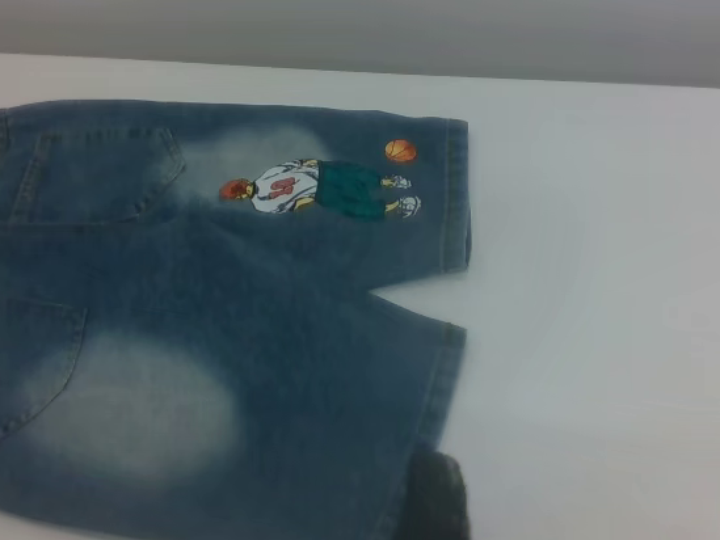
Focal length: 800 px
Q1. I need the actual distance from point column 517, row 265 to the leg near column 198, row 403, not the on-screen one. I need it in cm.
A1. ~24.6 cm

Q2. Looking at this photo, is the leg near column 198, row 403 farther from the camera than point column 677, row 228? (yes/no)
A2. no

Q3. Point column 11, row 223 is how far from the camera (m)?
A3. Roughly 0.630 m from the viewpoint.

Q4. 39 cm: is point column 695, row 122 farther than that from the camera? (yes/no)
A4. yes

